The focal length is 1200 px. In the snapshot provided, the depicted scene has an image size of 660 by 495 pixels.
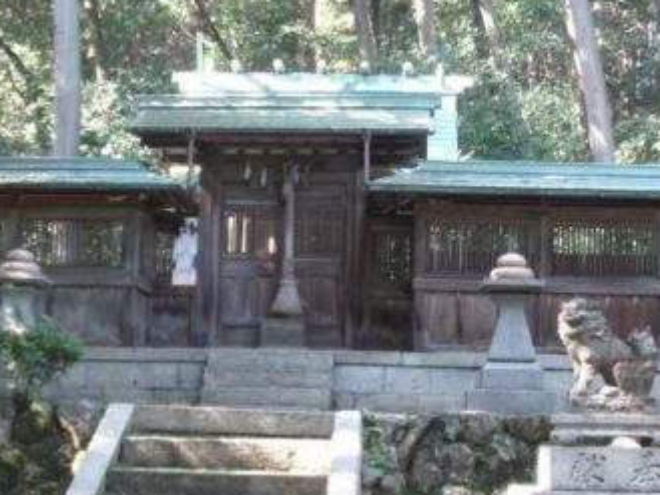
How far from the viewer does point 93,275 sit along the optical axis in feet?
46.7

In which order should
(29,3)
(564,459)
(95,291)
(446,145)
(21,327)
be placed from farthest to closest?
1. (29,3)
2. (446,145)
3. (95,291)
4. (21,327)
5. (564,459)

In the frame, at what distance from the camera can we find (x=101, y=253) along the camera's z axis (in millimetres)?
14389

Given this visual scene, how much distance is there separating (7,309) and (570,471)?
654 cm

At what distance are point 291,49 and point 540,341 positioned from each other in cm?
1594

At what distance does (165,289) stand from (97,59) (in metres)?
12.2

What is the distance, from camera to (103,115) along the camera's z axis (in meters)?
23.4

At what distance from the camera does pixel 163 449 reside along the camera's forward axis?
10.0 metres

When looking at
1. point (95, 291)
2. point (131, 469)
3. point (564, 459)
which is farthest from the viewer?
point (95, 291)

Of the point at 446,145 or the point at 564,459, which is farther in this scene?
the point at 446,145

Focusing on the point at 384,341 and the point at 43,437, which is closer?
the point at 43,437

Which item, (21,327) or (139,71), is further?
(139,71)

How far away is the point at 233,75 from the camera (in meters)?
19.7

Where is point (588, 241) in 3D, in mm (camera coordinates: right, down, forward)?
(3094, -67, 14432)

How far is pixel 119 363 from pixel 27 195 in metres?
2.83

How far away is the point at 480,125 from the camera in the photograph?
79.3ft

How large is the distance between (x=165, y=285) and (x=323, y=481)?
6237mm

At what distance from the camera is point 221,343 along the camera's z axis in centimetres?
1481

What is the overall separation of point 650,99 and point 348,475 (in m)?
24.9

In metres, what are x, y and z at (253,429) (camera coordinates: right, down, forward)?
(-0.67, 1.62, 10.51)

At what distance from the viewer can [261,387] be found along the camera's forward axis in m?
12.3

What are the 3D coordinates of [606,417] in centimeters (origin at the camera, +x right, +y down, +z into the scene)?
(185, 114, 800)

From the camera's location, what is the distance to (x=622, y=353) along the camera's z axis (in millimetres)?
8207
